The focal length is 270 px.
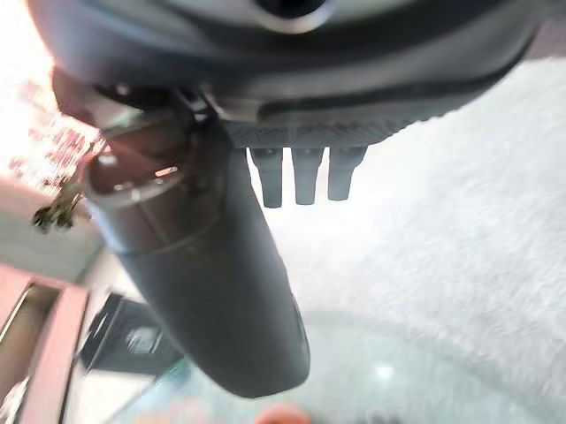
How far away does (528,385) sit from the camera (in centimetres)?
33.3

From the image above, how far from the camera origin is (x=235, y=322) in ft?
0.218

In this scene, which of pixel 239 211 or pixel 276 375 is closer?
pixel 239 211

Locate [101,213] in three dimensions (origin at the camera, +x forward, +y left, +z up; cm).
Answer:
(4.8, 3.2, 0.1)

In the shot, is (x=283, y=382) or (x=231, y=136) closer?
(x=231, y=136)

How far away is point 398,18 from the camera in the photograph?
4.1 cm

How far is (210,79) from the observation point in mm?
47

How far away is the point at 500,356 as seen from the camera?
368 millimetres

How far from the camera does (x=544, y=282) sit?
36.9cm

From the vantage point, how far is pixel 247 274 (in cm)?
6.2

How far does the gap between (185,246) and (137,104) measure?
0.090 ft

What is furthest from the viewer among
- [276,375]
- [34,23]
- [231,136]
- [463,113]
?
[463,113]

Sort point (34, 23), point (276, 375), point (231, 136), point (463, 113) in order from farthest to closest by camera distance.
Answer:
point (463, 113), point (276, 375), point (231, 136), point (34, 23)

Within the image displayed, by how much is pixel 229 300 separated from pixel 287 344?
0.029 m

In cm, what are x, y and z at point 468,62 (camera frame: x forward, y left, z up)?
(4.8, -3.4, 2.9)

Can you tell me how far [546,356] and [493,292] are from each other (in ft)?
0.323

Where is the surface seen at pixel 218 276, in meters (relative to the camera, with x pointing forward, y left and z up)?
(0.058, 0.013, -0.012)

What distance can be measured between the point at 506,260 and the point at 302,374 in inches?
18.68

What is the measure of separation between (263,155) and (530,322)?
1.522 feet

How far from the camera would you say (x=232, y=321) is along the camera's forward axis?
66 mm

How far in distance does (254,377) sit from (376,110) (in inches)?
3.13

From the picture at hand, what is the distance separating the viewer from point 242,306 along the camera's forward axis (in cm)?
6.5
